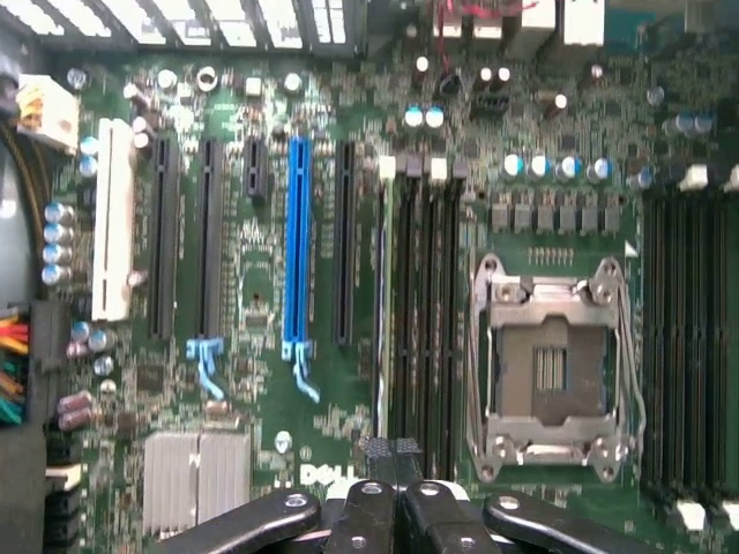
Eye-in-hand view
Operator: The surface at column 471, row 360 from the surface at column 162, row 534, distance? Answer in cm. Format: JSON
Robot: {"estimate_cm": 16}
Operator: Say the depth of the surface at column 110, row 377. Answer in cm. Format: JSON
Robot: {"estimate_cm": 21}
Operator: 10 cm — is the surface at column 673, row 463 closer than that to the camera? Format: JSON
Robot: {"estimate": false}
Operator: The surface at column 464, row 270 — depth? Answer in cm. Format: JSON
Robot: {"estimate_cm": 21}
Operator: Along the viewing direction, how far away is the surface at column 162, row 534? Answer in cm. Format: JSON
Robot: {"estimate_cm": 20}
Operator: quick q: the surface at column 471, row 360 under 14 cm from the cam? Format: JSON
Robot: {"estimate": false}
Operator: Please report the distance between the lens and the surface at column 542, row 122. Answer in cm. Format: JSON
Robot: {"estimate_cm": 21}
